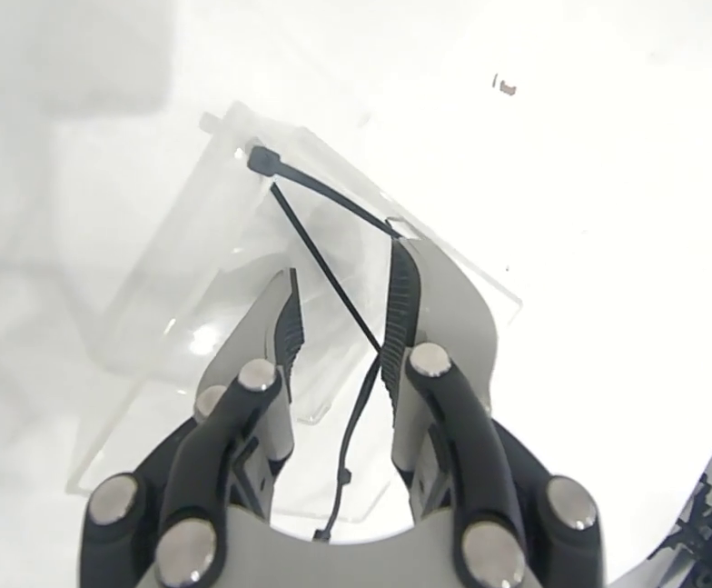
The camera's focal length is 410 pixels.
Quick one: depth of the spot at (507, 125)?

14.8 cm

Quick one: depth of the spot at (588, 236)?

19.9 cm

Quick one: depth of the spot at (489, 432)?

7.6 cm

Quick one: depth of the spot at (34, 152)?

9.2 cm

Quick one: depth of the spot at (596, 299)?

22.7 cm

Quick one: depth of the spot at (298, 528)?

20.3 cm

